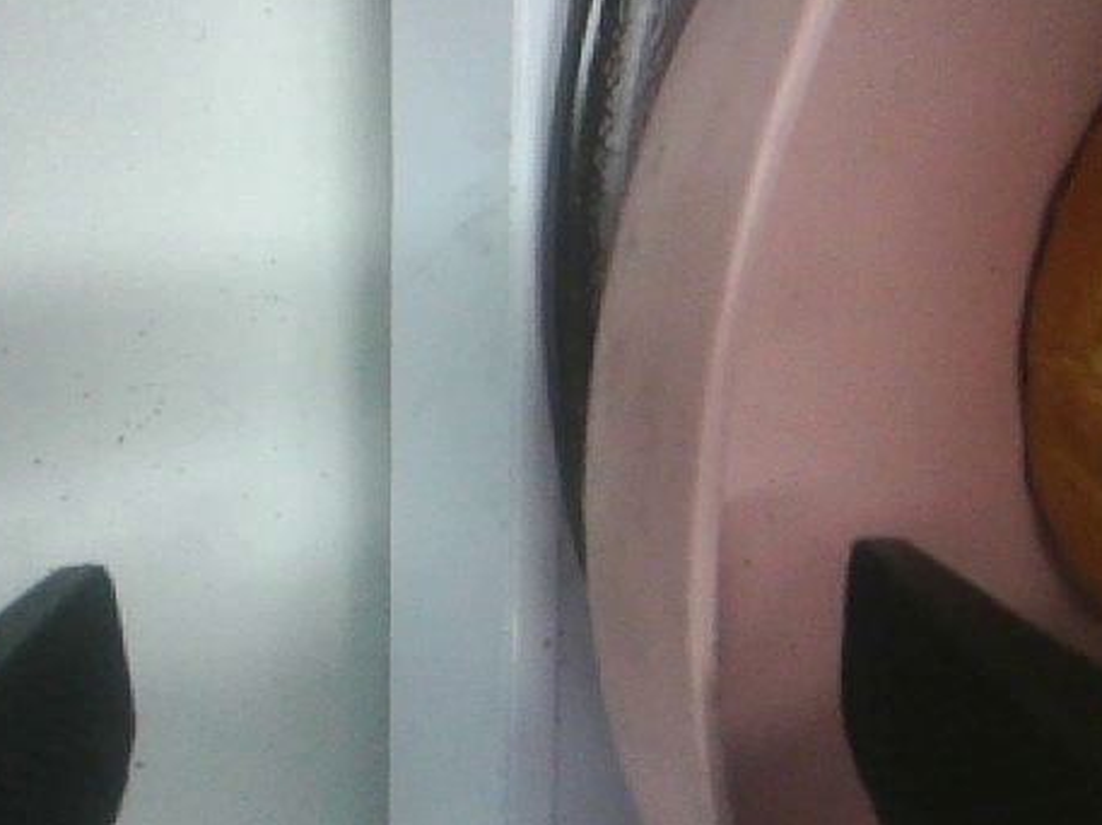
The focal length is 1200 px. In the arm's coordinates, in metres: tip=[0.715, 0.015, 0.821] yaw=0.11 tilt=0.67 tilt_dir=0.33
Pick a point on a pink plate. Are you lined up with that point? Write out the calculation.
Pink plate: pixel (917, 18)
Spot straight below the gripper: (205, 474)
Gap right in the picture: about 0.077 m
Gap up in the picture: about 0.062 m
Picture right, in the arm's axes = (cos(yaw), sin(yaw)) = (cos(0.11), sin(0.11)) = (0.994, 0.110)
Picture up, in the arm's axes = (-sin(yaw), cos(yaw)) = (-0.110, 0.994)
Move = gap right * picture right + gap up * picture up = 0.077 * (0.994, 0.110) + 0.062 * (-0.110, 0.994) = (0.070, 0.070) m
Goal = tip + move = (0.715, 0.015) + (0.070, 0.070) = (0.785, 0.085) m
Distance to move = sqrt(0.070^2 + 0.070^2) = 0.099 m
Lined up (within 0.02 m)? 0.099 >= 0.02, so no
